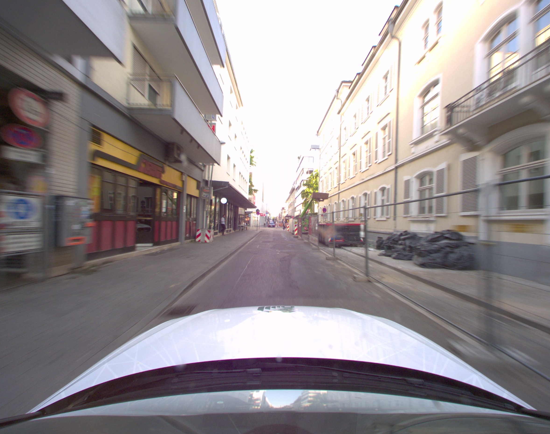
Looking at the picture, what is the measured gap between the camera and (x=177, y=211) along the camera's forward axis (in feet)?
36.4

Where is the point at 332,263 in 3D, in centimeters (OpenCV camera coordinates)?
(215, 175, 852)

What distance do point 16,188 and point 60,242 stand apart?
5.37 ft

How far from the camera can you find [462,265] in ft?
24.5

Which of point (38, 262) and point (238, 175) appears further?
point (238, 175)

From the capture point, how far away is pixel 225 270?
23.6 feet

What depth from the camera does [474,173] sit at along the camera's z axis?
26.1 ft

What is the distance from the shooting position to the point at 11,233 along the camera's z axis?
392cm

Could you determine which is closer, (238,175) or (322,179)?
(238,175)

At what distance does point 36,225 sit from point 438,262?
35.9 ft

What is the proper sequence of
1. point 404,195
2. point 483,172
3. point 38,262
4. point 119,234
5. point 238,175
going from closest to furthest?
point 38,262, point 119,234, point 483,172, point 404,195, point 238,175

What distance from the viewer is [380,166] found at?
1541 cm

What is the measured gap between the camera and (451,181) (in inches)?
358

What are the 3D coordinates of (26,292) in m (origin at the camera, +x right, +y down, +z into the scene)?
(-4.37, 1.32, 3.92)

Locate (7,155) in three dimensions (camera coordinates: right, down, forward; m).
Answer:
(-5.83, -1.33, 4.89)

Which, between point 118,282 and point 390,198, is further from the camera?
point 390,198

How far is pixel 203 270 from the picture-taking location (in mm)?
6620

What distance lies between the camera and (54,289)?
13.8 ft

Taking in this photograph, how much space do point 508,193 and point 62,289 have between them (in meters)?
12.4

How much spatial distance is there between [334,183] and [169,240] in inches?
836

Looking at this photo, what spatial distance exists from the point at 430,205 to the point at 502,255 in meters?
4.04

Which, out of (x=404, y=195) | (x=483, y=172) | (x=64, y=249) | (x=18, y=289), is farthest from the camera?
(x=404, y=195)

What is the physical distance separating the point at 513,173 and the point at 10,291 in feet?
43.4
